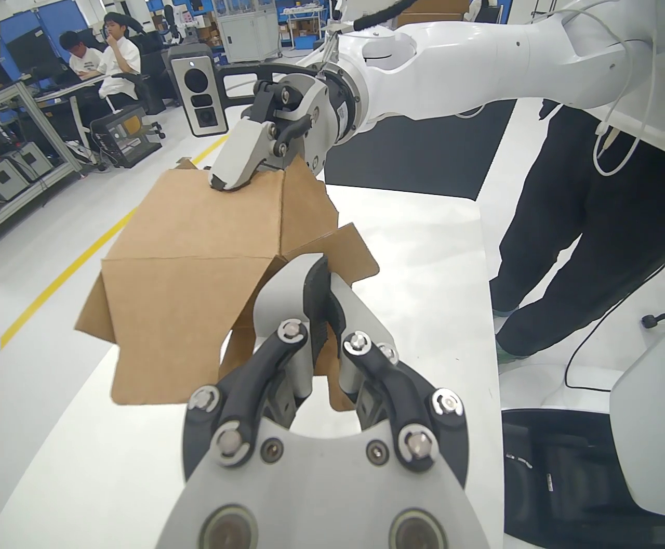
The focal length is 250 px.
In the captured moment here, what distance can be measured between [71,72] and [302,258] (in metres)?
3.339

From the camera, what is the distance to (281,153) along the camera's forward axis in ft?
0.536

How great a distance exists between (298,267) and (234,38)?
246.54 inches

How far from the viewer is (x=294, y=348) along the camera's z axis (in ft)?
0.271

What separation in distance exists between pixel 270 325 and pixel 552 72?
38.5 centimetres

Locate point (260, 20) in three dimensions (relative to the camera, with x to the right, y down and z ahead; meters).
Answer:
(-1.154, -4.593, 4.119)

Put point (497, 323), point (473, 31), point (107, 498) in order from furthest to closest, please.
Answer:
1. point (497, 323)
2. point (107, 498)
3. point (473, 31)

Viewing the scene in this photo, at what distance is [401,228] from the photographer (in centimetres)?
52.3

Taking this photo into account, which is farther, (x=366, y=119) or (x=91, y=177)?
(x=91, y=177)

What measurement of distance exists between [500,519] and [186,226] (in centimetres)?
39.7

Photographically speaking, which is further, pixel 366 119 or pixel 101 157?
pixel 101 157

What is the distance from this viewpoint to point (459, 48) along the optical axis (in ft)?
0.726

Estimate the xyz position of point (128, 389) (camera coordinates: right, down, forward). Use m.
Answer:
(-0.087, 0.049, 0.105)

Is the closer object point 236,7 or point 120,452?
point 120,452

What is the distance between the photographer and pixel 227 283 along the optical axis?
115 millimetres

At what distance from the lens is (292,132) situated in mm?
163

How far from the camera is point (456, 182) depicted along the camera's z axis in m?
1.075

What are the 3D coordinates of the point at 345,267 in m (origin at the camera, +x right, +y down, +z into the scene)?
(0.011, -0.006, 0.137)

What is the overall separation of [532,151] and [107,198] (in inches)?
141.65

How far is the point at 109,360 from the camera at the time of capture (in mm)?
396

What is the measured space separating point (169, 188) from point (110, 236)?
2088 millimetres

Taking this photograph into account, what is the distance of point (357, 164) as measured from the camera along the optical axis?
1146 millimetres

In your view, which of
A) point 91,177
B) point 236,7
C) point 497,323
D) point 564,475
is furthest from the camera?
point 236,7
